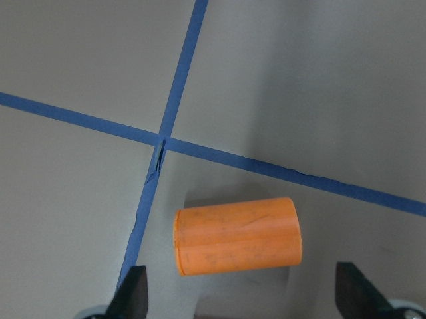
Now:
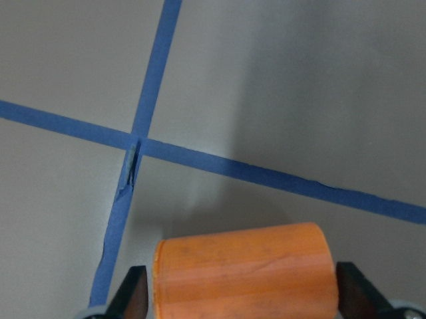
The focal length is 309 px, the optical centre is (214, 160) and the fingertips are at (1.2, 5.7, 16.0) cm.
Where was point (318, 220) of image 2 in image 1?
[294, 198]
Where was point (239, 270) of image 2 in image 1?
[233, 225]
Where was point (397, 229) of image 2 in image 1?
[353, 206]
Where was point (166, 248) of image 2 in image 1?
[182, 212]
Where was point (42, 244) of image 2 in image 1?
[90, 215]
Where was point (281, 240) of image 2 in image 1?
[263, 207]
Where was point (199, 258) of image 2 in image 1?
[206, 218]
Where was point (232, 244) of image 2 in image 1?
[229, 210]
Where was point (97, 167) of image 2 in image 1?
[133, 158]
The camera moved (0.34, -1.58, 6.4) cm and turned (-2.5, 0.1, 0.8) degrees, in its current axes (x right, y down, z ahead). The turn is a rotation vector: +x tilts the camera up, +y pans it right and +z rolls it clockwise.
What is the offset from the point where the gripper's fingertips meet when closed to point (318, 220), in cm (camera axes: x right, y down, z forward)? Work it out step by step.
Match in image 1: (294, 198)
Lens distortion: small
Without the rotation = (294, 198) rotated by (2.5, -0.1, -0.8) degrees = (294, 183)
Disparity in y = 183 - 220 = -37 px
Pixels from centre = 183 - 160 = 23 px
Depth = (focal length * move down - pixels from centre * move ahead) / disparity = (309 * (-1.58) - 23 * 6.4) / (-37) = (-488.22 - 147.2) / (-37) = -635.42 / (-37) = 17.2 cm
Right of the camera = (x - centre x) * depth / focal length = (318 - 214) * 17.2 / 309 = 5.8 cm
Down from the camera = (y - centre y) * depth / focal length = (220 - 160) * 17.2 / 309 = 3.3 cm
From the fingertips = (right, down, depth) - fingertips = (5.8, 3.3, 17.2) - (1.2, 5.7, 16.0) = (4.6, -2.4, 1.2) cm
Is that point where the fingertips would close? no
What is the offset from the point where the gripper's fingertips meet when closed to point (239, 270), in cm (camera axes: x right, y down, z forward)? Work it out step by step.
Match in image 1: (233, 225)
Lens distortion: small
Without the rotation = (233, 225) rotated by (2.5, -0.1, -0.8) degrees = (233, 211)
Disparity in y = 211 - 270 = -59 px
Pixels from centre = 211 - 160 = 51 px
Depth = (focal length * move down - pixels from centre * move ahead) / disparity = (309 * (-1.58) - 51 * 6.4) / (-59) = (-488.22 - 326.4) / (-59) = -814.62 / (-59) = 13.8 cm
Right of the camera = (x - centre x) * depth / focal length = (239 - 214) * 13.8 / 309 = 1.1 cm
Down from the camera = (y - centre y) * depth / focal length = (270 - 160) * 13.8 / 309 = 4.9 cm
From the fingertips = (right, down, depth) - fingertips = (1.1, 4.9, 13.8) - (1.2, 5.7, 16.0) = (-0.1, -0.8, -2.2) cm
Is that point where the fingertips would close? maybe
